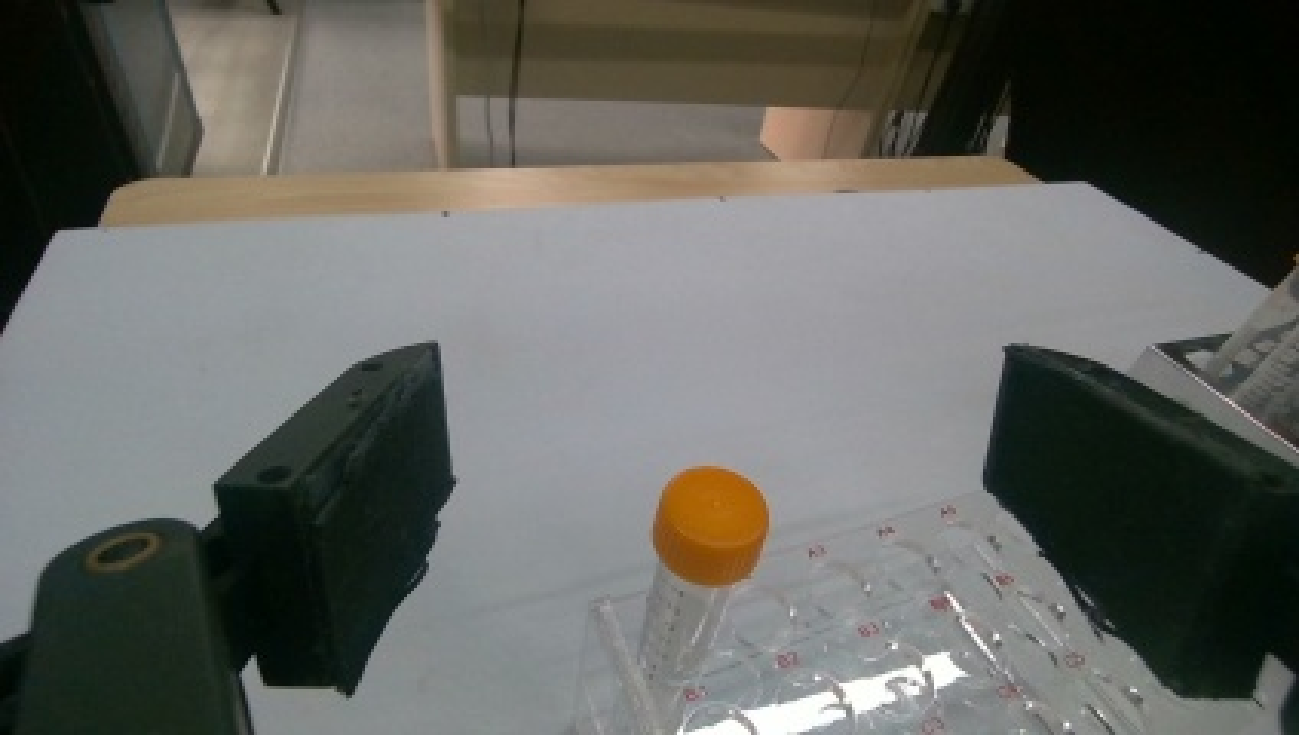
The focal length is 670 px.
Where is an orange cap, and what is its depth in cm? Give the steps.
Location: (709, 519)
Edge pixels: (691, 581), (728, 471)
Span in pixels = √((728 - 691)² + (581 - 471)²) = 116 px
Actual span ≈ 2.2 cm
Depth = focal length × actual span / span in pixels = 670 × 2.2 / 116 = 12.7 cm
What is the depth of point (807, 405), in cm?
33.0
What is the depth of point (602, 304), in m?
0.37
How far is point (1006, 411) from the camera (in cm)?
9.9
